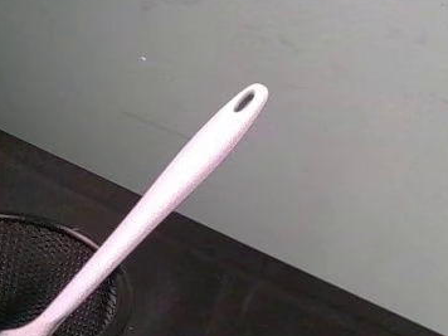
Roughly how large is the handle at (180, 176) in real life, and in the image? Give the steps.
Real size ≈ 13.1 cm
Endpoints: (44, 324), (265, 86)
Size in the image = √((265 - 44)² + (324 - 86)²) = 325 px
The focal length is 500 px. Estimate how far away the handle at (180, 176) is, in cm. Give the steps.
Distance from the camera = focal length · real size / size in the image = 500 · 13.1 / 325 = 20.2 cm
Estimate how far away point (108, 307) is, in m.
0.198
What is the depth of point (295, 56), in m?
0.675
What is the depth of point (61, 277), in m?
0.218
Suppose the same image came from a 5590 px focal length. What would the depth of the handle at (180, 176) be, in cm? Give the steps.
Distance from the camera = focal length · real size / size in the image = 5590 · 13.1 / 325 = 225.3 cm
